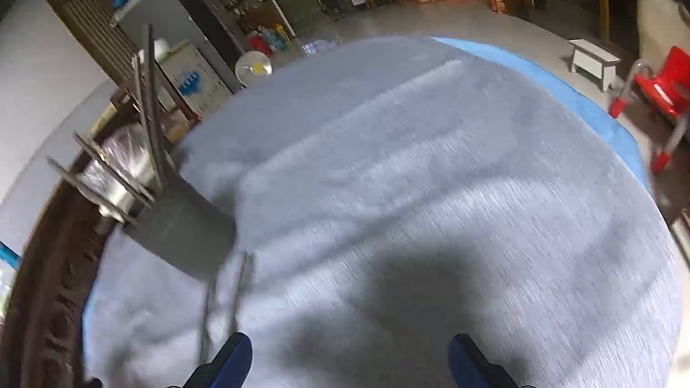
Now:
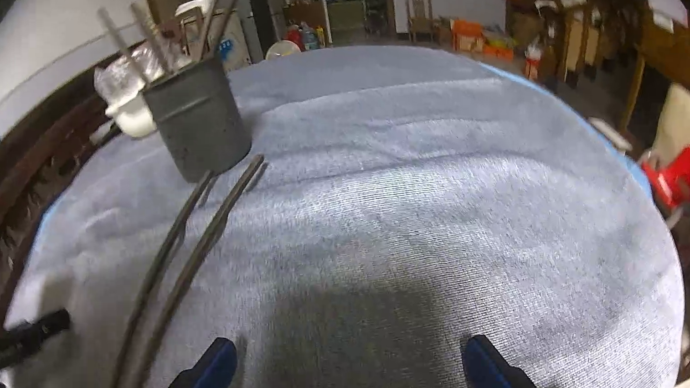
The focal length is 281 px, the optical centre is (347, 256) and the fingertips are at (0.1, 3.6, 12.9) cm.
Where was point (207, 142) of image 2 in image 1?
[195, 249]
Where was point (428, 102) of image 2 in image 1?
[388, 124]
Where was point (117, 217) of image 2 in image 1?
[151, 320]
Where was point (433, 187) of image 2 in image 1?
[398, 254]
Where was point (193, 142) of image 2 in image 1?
[184, 254]
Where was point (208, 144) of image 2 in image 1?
[197, 250]
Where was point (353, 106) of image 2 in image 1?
[316, 155]
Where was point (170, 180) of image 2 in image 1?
[180, 278]
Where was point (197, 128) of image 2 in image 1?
[183, 241]
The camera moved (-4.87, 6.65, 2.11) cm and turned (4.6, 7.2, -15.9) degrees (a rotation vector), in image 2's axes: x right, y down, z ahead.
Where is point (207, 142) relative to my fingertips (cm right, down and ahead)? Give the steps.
In image 1: (195, 249)
Lens distortion: too large to triangulate
Depth ≈ 17.9 cm
Right of the camera ≈ -10.5 cm
Down from the camera ≈ -8.6 cm
Offset = (right, down, depth) − fingertips = (-10.5, -8.6, 17.9) − (0.1, 3.6, 12.9) = (-10.6, -12.2, 5.0) cm
Would closing now pinch that exact spot? no
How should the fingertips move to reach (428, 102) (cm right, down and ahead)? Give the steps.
In image 1: (388, 124)
Lens distortion: too large to triangulate
Depth ≈ 27.1 cm
Right of the camera ≈ 9.0 cm
Down from the camera ≈ -17.2 cm
Offset = (right, down, depth) − fingertips = (9.0, -17.2, 27.1) − (0.1, 3.6, 12.9) = (8.9, -20.8, 14.2) cm
Would closing now pinch that exact spot? no
